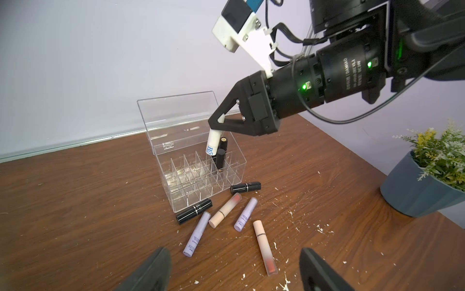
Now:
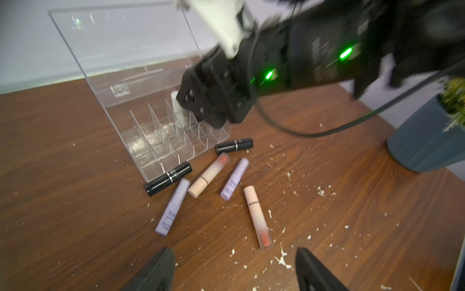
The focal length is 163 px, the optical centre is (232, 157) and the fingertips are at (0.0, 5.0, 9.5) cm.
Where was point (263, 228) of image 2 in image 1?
[269, 256]
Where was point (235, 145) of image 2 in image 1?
[246, 187]
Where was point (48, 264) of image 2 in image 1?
[103, 272]
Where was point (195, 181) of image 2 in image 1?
[214, 214]
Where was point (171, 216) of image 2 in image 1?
[195, 240]
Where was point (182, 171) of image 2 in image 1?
[205, 206]
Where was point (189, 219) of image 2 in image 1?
[208, 245]
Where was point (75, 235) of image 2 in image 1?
[123, 251]
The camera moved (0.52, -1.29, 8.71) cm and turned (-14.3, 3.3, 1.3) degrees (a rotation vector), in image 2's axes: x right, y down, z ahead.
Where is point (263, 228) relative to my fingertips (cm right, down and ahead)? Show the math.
Same point in image 1: (269, 256)
Lens distortion: small, but non-square pixels can throw off triangulation
Depth by eye ≈ 25.1 cm
Right of the camera ≈ 4.7 cm
Down from the camera ≈ 10.0 cm
Offset = (right, down, depth) - fingertips = (4.7, 10.0, 25.1) - (0.0, 5.0, 9.5) = (4.7, 5.0, 15.6) cm
Between the fingers? no
